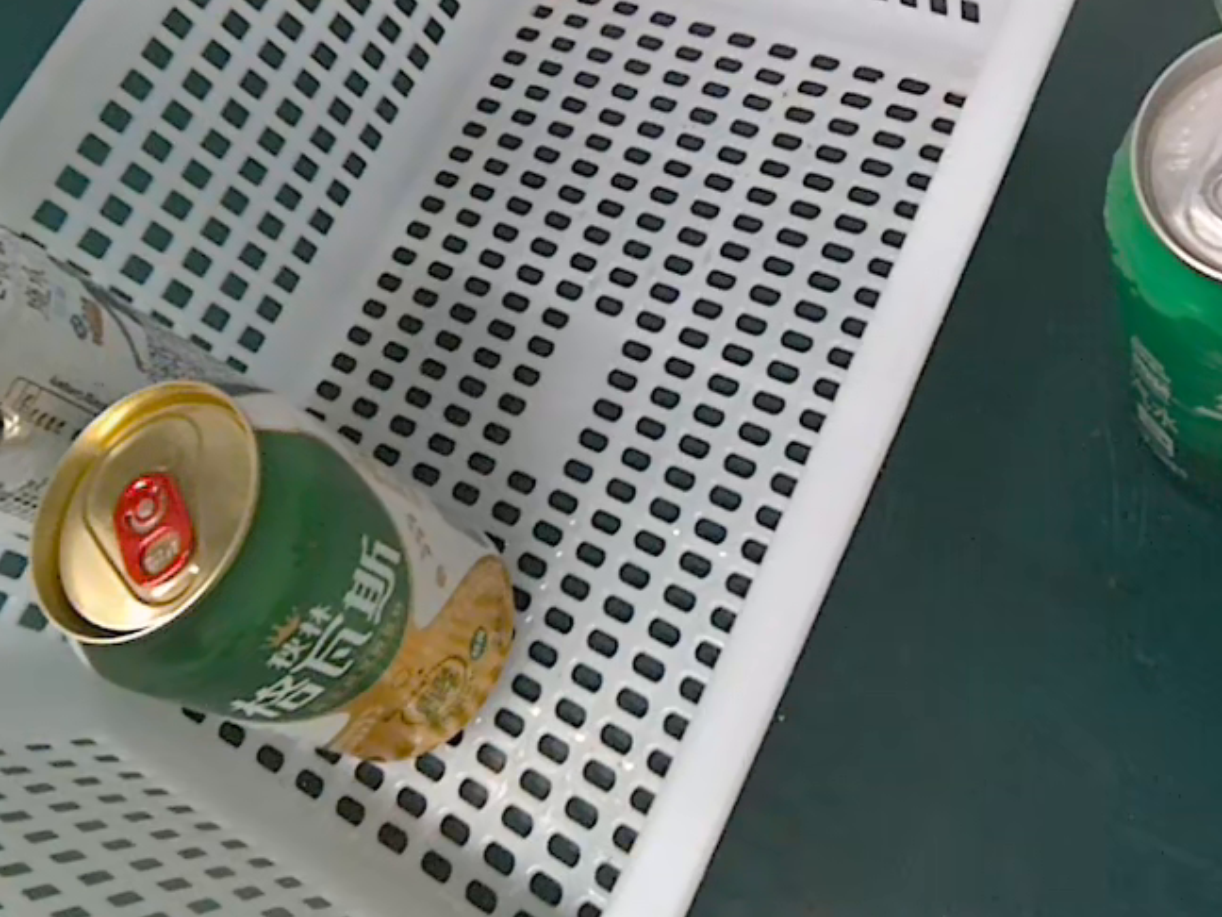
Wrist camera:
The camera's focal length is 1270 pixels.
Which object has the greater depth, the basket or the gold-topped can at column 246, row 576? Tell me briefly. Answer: the basket
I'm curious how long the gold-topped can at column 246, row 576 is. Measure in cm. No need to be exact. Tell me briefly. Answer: 12 centimeters.
